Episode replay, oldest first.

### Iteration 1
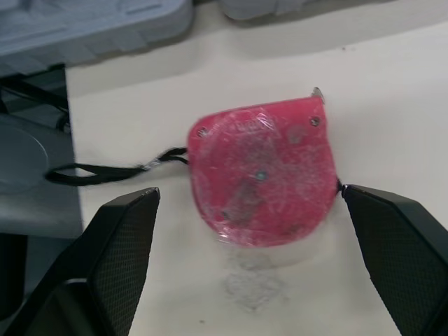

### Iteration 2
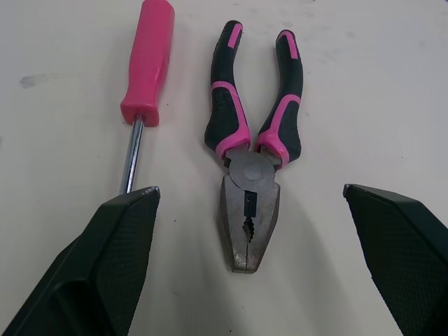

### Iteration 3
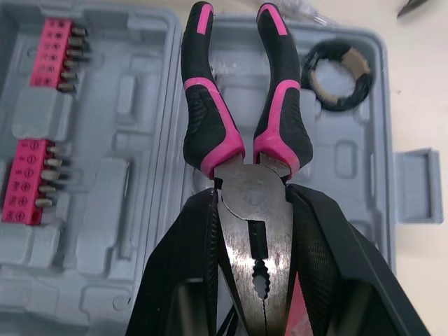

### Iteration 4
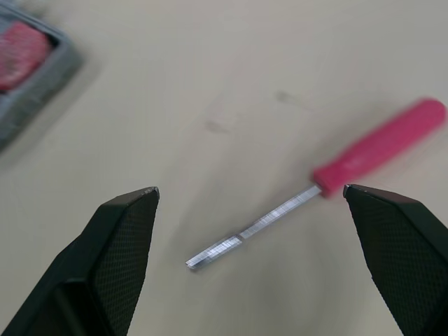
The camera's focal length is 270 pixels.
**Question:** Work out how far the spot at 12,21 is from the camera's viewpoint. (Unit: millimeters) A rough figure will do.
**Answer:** 252 millimeters

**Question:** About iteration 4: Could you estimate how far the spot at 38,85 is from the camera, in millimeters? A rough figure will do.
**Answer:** 213 millimeters

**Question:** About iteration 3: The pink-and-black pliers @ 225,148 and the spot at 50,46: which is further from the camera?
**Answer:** the spot at 50,46

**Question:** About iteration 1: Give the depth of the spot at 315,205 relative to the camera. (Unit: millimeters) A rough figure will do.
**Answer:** 102 millimeters

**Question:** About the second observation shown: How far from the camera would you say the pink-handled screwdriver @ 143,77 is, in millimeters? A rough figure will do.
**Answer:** 150 millimeters

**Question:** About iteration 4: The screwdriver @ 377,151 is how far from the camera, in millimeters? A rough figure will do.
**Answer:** 158 millimeters

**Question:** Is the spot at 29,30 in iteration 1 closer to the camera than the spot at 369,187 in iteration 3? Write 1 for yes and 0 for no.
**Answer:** 1

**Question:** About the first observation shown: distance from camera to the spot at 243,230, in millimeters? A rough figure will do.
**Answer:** 104 millimeters

